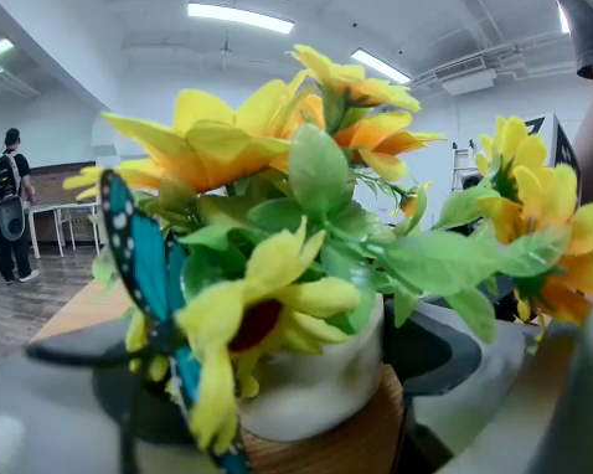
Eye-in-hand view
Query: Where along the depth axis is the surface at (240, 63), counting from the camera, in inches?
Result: 89.5in.
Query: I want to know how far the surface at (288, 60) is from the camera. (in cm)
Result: 235.4cm.
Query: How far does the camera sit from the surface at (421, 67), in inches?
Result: 89.0in.
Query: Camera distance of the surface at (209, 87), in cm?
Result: 230.6cm.
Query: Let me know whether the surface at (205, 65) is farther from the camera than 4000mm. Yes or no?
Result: No.
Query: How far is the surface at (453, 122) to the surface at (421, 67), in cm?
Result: 124.0cm.
